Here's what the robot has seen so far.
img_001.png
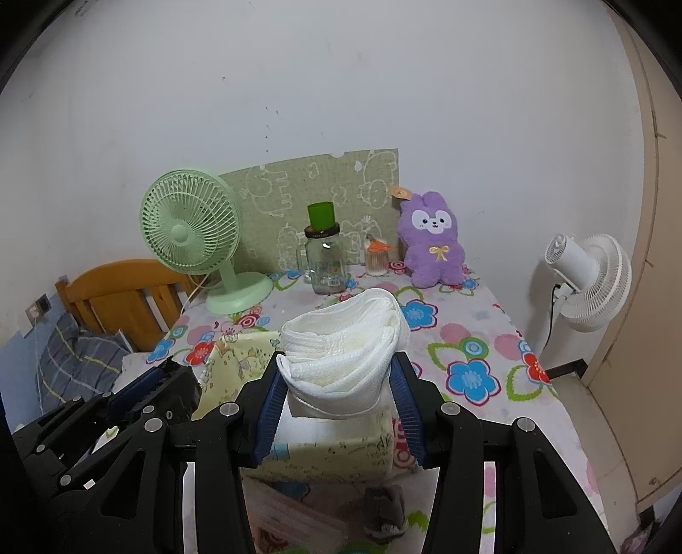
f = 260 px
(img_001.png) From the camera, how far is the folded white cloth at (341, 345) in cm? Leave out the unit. 11.5
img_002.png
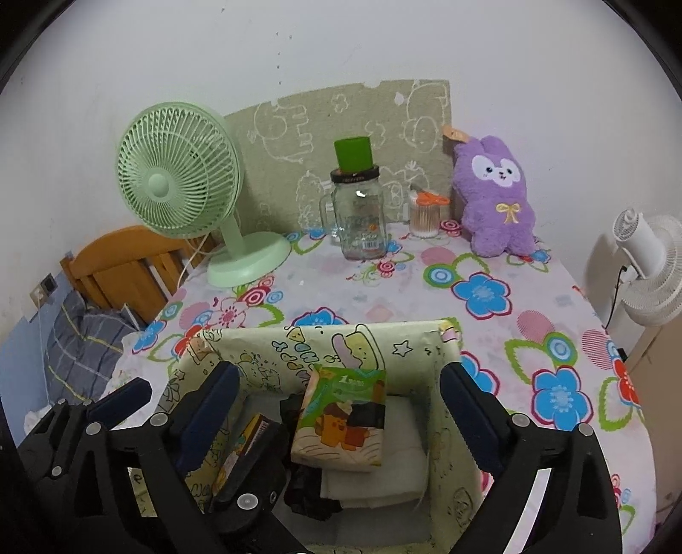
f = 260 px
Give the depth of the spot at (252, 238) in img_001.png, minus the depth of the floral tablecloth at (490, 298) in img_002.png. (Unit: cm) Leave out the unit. 35.2
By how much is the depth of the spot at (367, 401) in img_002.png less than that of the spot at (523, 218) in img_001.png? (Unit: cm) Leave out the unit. 43.1
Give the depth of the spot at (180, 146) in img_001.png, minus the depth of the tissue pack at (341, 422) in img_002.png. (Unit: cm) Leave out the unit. 36.9
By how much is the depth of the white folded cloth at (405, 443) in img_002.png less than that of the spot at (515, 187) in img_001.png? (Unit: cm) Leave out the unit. 39.1
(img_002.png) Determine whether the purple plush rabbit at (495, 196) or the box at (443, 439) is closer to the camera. box
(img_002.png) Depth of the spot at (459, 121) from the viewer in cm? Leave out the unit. 36.4
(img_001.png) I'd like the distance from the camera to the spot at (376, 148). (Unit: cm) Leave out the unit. 52.8
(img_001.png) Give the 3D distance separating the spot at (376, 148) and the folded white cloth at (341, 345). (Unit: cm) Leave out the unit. 54.7
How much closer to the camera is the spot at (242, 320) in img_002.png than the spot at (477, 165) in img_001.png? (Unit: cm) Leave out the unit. 18.0
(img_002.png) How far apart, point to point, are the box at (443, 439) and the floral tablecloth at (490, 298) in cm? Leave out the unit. 22.5
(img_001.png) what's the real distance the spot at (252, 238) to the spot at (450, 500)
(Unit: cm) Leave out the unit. 68.0
